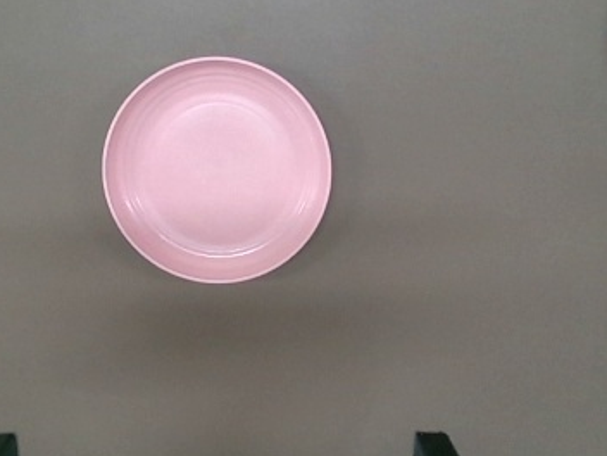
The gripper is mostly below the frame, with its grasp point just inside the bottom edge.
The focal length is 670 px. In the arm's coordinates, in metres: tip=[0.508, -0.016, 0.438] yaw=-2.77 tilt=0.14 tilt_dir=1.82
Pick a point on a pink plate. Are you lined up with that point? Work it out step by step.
Pink plate: pixel (214, 159)
Spot straight below the gripper: (256, 152)
Offset right in the image ≈ -0.038 m
Offset up in the image ≈ -0.006 m
Image right, in the arm's axes = (cos(yaw), sin(yaw)) = (cos(-2.77), sin(-2.77)) = (-0.932, -0.363)
Image up, in the arm's axes = (-sin(yaw), cos(yaw)) = (0.363, -0.932)
Move = offset right × image right + offset up × image up = -0.038 × (-0.932, -0.363) + (-0.006) × (0.363, -0.932) = (0.033, 0.019) m
Target = tip + move = (0.508, -0.016) + (0.033, 0.019) = (0.541, 0.003) m
Distance to move = √(0.033² + 0.019²) = 0.038 m
Lined up (within 0.02 m)? 0.038 ≥ 0.02, so no
